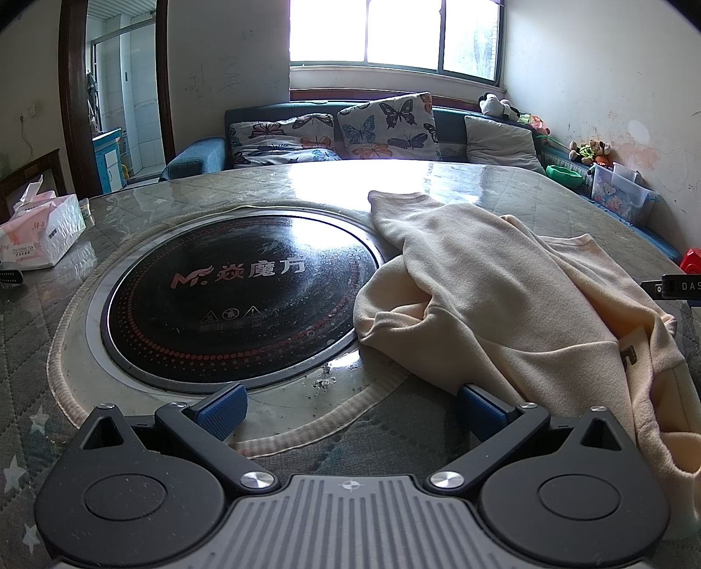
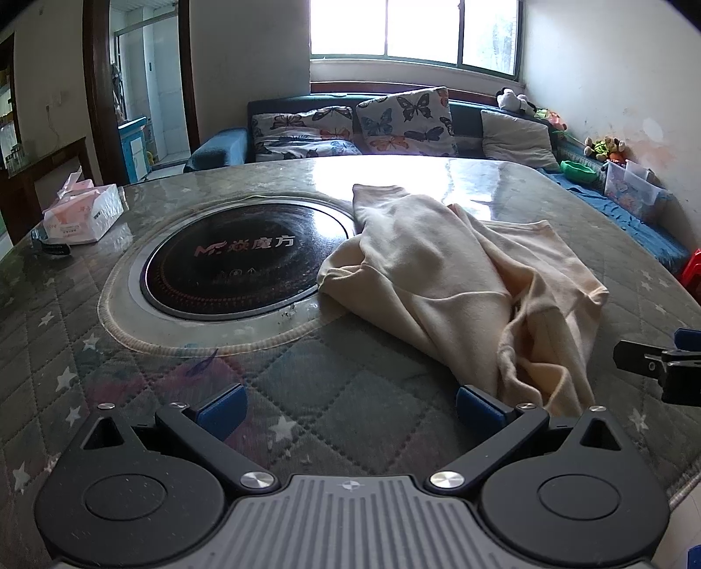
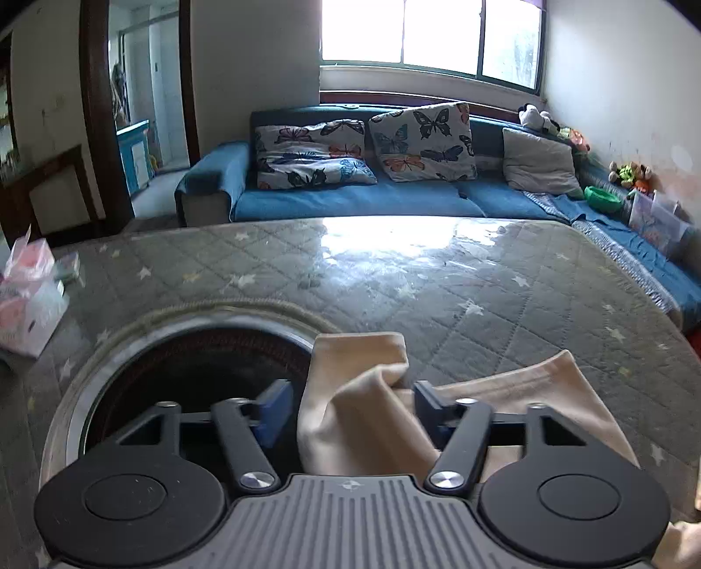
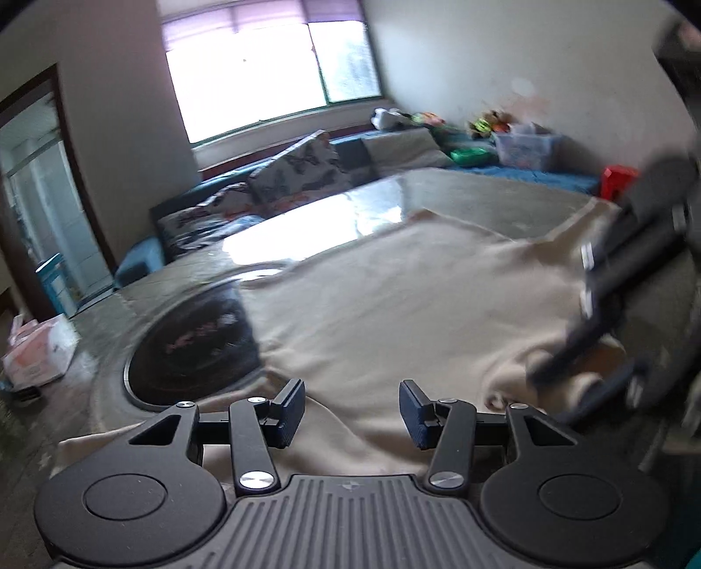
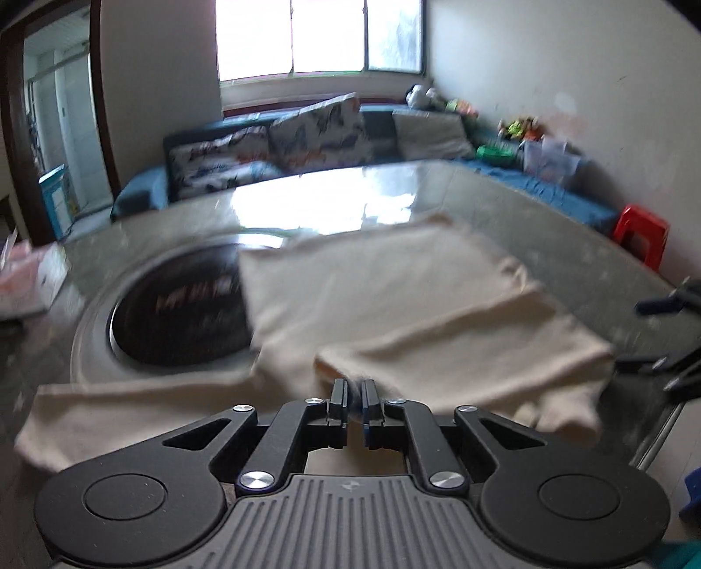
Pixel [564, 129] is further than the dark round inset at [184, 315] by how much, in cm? 134.0cm
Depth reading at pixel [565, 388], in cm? 19.2cm
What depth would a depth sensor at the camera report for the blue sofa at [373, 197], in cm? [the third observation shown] 137.9cm
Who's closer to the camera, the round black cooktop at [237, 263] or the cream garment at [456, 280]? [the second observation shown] the cream garment
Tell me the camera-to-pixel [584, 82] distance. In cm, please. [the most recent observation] 129.7cm
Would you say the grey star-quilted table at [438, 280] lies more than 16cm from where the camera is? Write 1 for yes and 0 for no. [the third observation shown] 1
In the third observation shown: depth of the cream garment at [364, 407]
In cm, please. 17.7cm
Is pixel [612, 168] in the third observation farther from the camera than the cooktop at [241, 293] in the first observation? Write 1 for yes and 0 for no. 1
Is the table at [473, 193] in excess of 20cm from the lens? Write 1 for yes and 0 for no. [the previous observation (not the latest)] 1
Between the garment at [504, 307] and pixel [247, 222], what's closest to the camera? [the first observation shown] the garment at [504, 307]
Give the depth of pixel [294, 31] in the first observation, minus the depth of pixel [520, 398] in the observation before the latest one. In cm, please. 172.2cm
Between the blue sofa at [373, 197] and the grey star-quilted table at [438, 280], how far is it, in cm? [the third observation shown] 111.5cm
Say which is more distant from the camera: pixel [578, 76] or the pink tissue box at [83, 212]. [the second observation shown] pixel [578, 76]
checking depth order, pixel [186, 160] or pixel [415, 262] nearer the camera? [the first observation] pixel [415, 262]
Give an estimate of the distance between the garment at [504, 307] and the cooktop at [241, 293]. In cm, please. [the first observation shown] 17.1cm
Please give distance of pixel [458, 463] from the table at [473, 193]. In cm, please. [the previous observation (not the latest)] 54.3cm
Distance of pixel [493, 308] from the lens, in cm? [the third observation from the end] 32.5cm
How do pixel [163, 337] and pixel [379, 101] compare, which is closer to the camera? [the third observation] pixel [163, 337]
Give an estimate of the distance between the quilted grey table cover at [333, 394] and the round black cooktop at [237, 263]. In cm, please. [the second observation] 18.5cm
